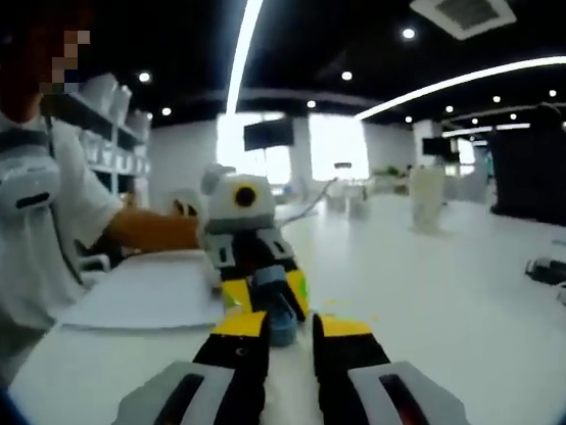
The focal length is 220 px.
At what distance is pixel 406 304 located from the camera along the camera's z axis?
0.17 metres

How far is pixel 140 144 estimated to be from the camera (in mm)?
3062

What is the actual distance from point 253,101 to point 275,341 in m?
5.35

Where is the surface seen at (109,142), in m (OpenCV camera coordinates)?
(-1.999, -0.812, 1.816)

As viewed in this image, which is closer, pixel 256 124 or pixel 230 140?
pixel 256 124

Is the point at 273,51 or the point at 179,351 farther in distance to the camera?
the point at 273,51

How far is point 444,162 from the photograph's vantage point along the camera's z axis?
333.8 centimetres

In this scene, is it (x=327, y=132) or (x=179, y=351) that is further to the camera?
(x=327, y=132)

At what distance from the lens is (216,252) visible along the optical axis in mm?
211

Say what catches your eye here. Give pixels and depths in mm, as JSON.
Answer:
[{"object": "punch", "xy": [277, 299], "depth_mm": 158}, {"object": "worktop", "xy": [438, 293], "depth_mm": 166}]

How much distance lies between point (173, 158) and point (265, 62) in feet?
9.24

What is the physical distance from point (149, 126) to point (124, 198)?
176.2cm

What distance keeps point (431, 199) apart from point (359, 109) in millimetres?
5955

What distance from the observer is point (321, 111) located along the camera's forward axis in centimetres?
512.0

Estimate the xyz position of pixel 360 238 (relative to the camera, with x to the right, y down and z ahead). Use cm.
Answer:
(15.1, 5.1, 40.5)

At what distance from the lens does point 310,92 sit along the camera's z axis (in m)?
4.24

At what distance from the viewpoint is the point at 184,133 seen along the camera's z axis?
4355 millimetres

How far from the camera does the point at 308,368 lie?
11.4 cm
